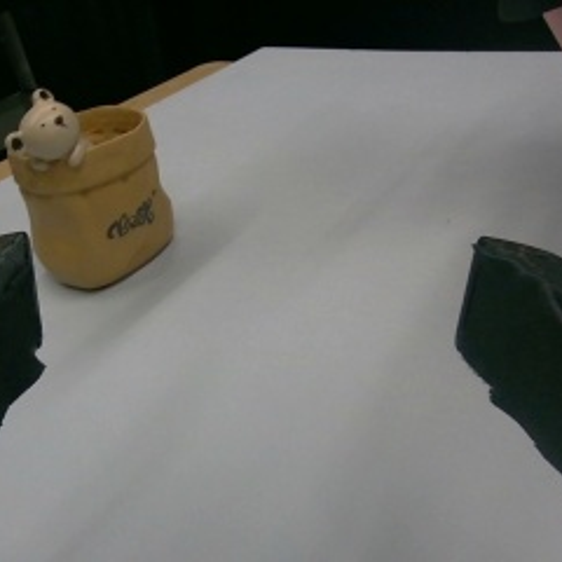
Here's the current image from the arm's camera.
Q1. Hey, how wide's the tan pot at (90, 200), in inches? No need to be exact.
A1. 3in or so.

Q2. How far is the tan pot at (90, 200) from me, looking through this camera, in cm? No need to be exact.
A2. Around 26cm.

